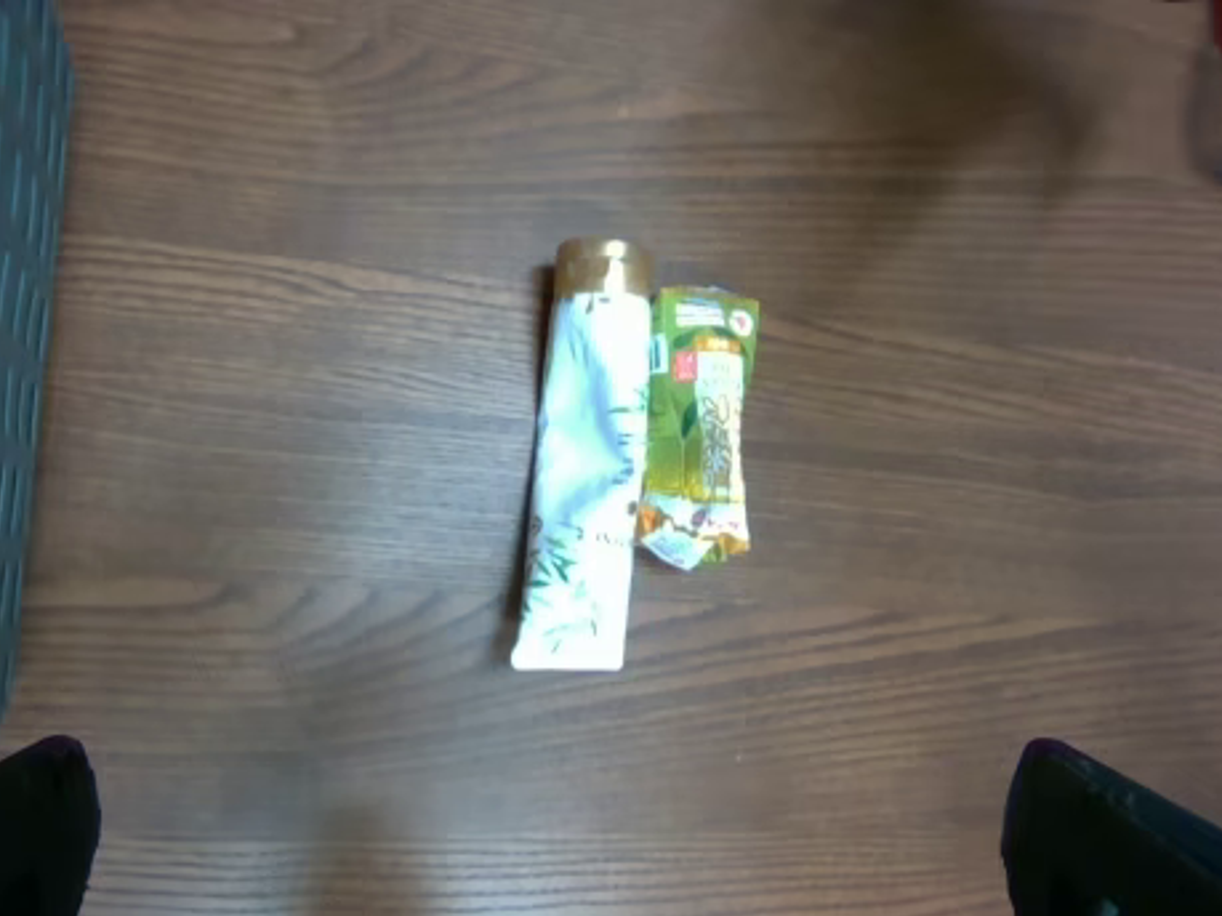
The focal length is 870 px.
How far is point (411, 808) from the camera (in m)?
0.427
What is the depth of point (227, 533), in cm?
41.7
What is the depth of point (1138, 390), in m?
0.537
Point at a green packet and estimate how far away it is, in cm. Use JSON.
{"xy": [696, 533], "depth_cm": 41.9}
